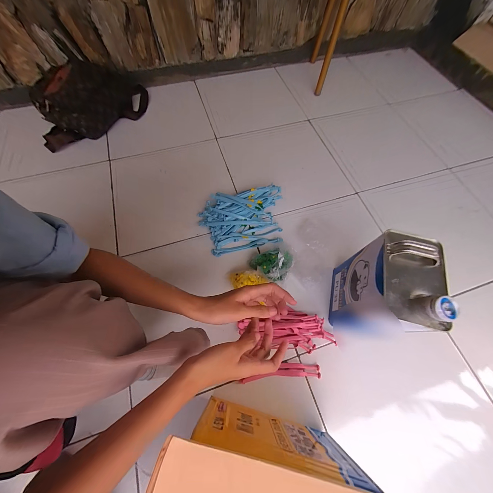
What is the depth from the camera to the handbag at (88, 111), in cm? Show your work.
Edges: (43, 118), (144, 87)
Real span across the view ≈ 39.5 cm
Span in pixels = √((144 − 43)² + (118 − 87)²) = 106 px
Focal length ≈ 210 px
Depth = focal length × real span / span in pixels = 210 × 39.5 / 106 = 78.3 cm
